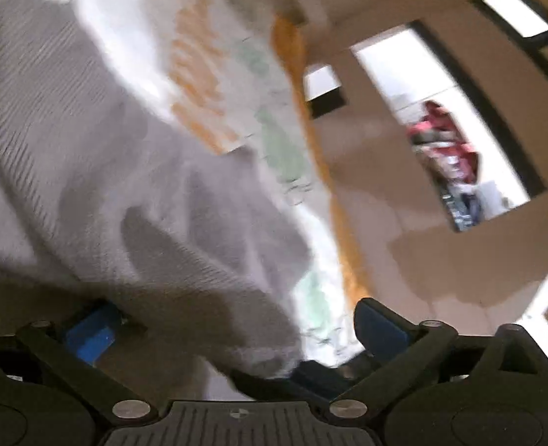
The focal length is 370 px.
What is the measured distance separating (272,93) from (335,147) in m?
0.342

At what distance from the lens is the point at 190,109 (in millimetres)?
368

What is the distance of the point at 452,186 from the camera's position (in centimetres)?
138.9

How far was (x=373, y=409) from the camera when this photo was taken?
64mm

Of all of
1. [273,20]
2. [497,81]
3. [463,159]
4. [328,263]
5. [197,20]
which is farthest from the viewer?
[463,159]

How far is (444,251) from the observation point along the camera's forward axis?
792mm

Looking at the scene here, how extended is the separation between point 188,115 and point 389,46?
1.293 m

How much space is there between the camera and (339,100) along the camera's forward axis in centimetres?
110.5

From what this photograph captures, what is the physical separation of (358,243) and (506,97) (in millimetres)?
598

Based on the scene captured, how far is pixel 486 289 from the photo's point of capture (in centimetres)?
70.7

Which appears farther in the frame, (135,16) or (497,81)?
(497,81)

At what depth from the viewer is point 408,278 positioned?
81.2 centimetres

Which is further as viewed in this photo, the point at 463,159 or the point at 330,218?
the point at 463,159

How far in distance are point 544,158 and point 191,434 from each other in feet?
3.267

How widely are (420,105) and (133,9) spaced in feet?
5.240

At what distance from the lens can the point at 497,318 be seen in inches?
26.53

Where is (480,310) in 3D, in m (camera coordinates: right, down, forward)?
(0.447, 0.186, 0.699)

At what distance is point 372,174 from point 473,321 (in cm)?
46.0

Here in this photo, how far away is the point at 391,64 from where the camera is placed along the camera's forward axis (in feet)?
4.818

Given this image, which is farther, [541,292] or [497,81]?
[497,81]

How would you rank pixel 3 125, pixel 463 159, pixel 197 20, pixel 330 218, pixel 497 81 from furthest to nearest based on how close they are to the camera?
pixel 463 159 > pixel 497 81 > pixel 330 218 > pixel 197 20 > pixel 3 125

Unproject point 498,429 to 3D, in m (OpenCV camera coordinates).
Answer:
(0.042, 0.037, 0.051)

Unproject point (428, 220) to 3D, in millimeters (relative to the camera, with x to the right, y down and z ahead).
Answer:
(372, -7, 844)
